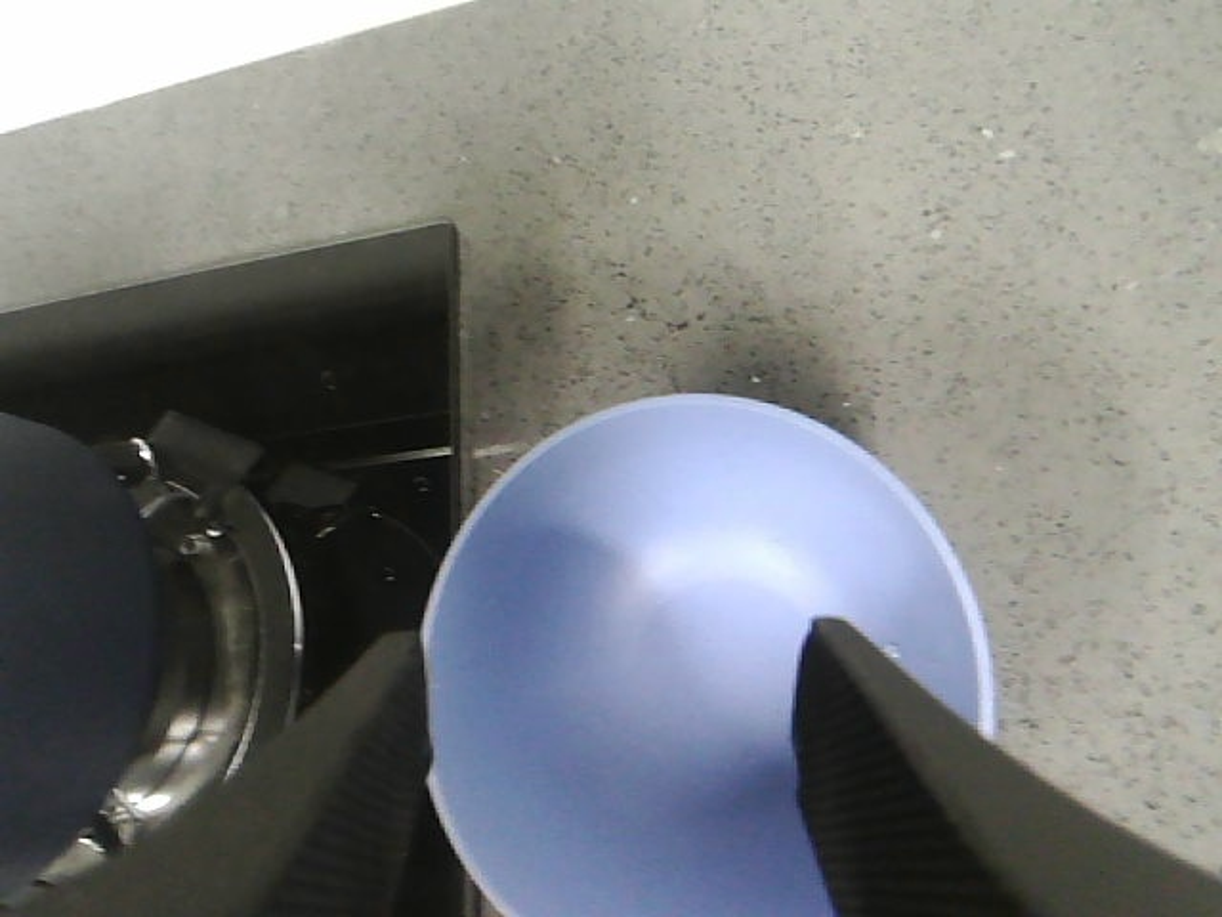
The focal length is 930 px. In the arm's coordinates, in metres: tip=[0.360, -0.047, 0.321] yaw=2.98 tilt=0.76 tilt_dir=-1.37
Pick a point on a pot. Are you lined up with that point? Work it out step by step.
Pot: pixel (58, 648)
Spot straight below the gripper: (822, 730)
Offset right in the image ≈ -0.190 m
Offset up in the image ≈ 0.027 m
Image right, in the arm's axes = (cos(yaw), sin(yaw)) = (cos(2.98), sin(2.98)) = (-0.987, 0.161)
Image up, in the arm's axes = (-sin(yaw), cos(yaw)) = (-0.161, -0.987)
Move = offset right × image right + offset up × image up = -0.190 × (-0.987, 0.161) + 0.027 × (-0.161, -0.987) = (0.183, -0.057) m
Target = tip + move = (0.360, -0.047) + (0.183, -0.057) = (0.543, -0.104) m
Length of the move = √(0.183² + (-0.057)²) = 0.192 m
Lined up (within 0.02 m)? 0.192 ≥ 0.02, so no
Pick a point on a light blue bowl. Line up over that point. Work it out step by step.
Light blue bowl: pixel (707, 648)
Spot straight below the gripper: (822, 730)
Offset right in the image ≈ -0.033 m
Offset up in the image ≈ 0.026 m
Image right, in the arm's axes = (cos(yaw), sin(yaw)) = (cos(2.98), sin(2.98)) = (-0.987, 0.161)
Image up, in the arm's axes = (-sin(yaw), cos(yaw)) = (-0.161, -0.987)
Move = offset right × image right + offset up × image up = -0.033 × (-0.987, 0.161) + 0.026 × (-0.161, -0.987) = (0.028, -0.031) m
Target = tip + move = (0.360, -0.047) + (0.028, -0.031) = (0.388, -0.078) m
Length of the move = √(0.028² + (-0.031)²) = 0.042 m
Already lined up (within 0.02 m)? 0.042 ≥ 0.02, so no
